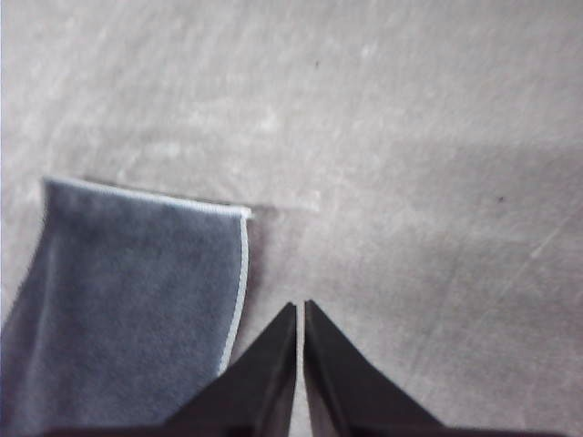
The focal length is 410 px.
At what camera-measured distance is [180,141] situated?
34.8cm

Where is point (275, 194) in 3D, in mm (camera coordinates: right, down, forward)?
(-17, -16, 286)

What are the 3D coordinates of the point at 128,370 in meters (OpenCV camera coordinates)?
(-0.113, 0.102, 0.275)

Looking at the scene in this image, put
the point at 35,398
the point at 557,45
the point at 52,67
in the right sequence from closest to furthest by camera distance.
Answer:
the point at 557,45 < the point at 35,398 < the point at 52,67

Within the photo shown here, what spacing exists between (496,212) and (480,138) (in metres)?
0.048

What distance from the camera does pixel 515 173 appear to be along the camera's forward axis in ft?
0.745

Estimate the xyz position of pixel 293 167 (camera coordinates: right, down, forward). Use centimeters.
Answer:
(-0.4, -3.5, 28.9)

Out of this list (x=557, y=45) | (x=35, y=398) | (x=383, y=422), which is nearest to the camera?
(x=383, y=422)

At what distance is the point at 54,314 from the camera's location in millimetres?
313

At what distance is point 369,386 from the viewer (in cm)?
7.8

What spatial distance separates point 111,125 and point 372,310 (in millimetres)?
310

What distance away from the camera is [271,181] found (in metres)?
0.292

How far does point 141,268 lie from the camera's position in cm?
30.7

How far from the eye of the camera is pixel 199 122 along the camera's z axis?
0.348m

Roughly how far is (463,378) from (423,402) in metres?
0.023

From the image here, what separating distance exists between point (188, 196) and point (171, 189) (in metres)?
0.019

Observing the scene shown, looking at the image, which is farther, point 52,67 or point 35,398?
point 52,67

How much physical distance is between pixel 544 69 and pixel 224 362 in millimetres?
258

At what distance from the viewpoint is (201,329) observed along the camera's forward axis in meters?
0.266

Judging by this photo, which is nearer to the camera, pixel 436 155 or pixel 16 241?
pixel 436 155

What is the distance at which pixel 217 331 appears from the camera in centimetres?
26.1

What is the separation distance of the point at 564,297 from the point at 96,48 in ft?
1.636

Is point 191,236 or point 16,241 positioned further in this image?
point 16,241
